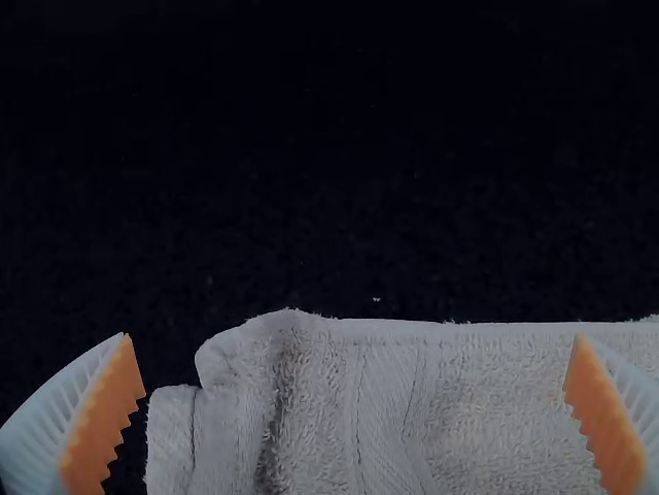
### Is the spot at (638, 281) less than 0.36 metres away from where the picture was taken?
yes

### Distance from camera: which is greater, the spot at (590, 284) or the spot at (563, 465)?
The spot at (590, 284) is the farther one.

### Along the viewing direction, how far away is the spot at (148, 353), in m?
It's roughly 0.180 metres from the lens.

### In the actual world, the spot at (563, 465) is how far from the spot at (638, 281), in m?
Close to 0.082 metres.

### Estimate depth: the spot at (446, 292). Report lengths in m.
I'd say 0.190 metres.

